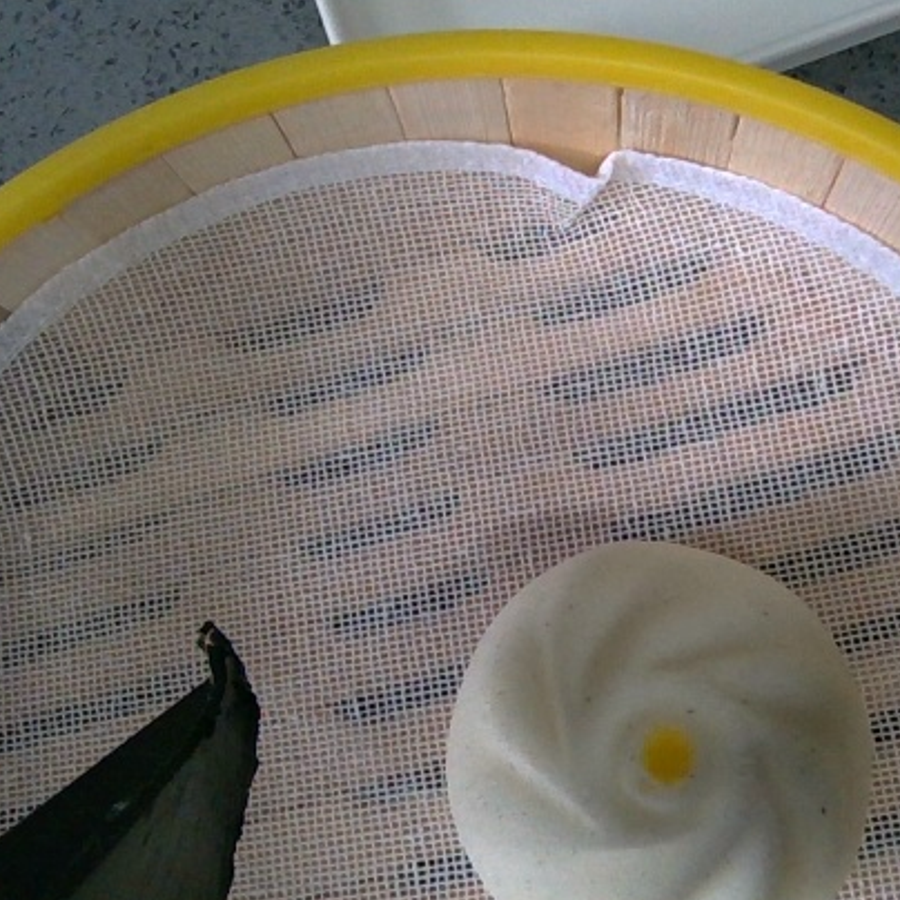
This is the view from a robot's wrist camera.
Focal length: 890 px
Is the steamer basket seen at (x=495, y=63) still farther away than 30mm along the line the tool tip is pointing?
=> yes
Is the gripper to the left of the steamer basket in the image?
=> no
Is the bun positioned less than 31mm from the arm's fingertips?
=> yes
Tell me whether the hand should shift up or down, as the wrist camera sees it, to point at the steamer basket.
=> Up, in the camera frame.
